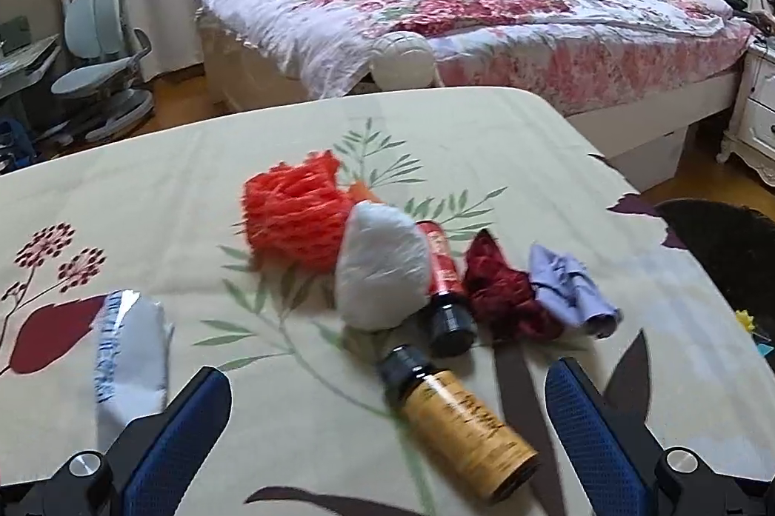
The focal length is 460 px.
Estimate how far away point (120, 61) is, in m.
1.900
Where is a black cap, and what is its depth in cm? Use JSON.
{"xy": [452, 328], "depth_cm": 18.7}
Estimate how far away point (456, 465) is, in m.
0.145
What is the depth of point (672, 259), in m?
0.241
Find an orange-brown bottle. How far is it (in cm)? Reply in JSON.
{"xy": [458, 431], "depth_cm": 14.6}
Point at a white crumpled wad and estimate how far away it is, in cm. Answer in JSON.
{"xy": [380, 273], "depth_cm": 17.9}
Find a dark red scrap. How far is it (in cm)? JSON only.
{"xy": [498, 287], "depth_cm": 20.3}
